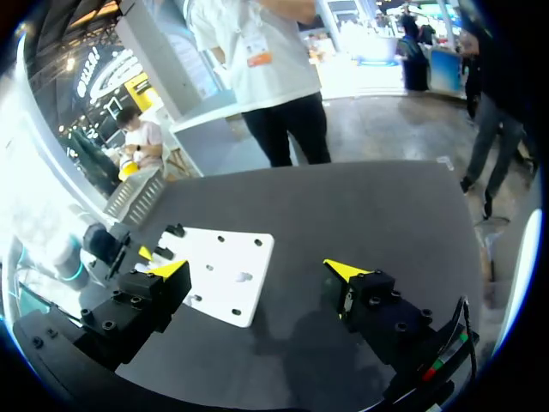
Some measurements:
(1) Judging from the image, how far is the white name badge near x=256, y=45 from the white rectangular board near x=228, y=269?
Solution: ~691 mm
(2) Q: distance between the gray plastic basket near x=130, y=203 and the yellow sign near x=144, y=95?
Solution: ~5859 mm
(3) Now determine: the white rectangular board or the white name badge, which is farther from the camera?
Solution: The white name badge
